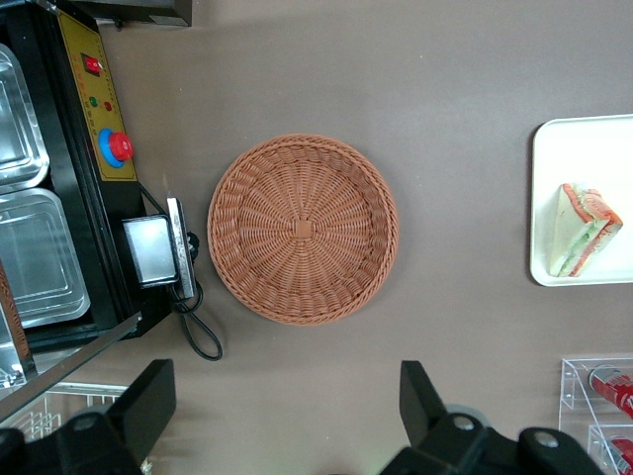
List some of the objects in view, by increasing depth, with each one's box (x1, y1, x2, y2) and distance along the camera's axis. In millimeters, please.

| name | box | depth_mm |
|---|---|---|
| black electric machine | [0, 0, 170, 352] | 490 |
| wrapped sandwich | [550, 183, 623, 277] | 519 |
| clear plastic container | [0, 44, 49, 194] | 523 |
| clear plastic container | [0, 188, 90, 328] | 554 |
| white rectangular tray | [530, 115, 633, 286] | 595 |
| round wicker basket | [208, 135, 399, 325] | 621 |
| clear acrylic can rack | [559, 356, 633, 475] | 665 |
| white wire basket | [0, 382, 152, 475] | 703 |

